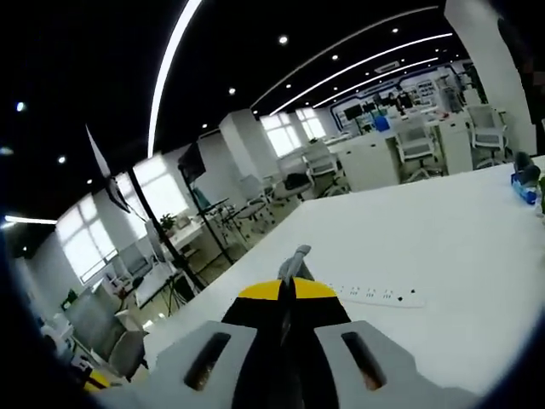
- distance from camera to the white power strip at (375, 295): 0.321 m.
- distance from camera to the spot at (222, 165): 5.015 m.
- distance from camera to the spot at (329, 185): 3.176 m.
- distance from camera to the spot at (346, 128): 5.420 m.
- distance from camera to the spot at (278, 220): 3.324 m.
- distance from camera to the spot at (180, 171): 1.788 m.
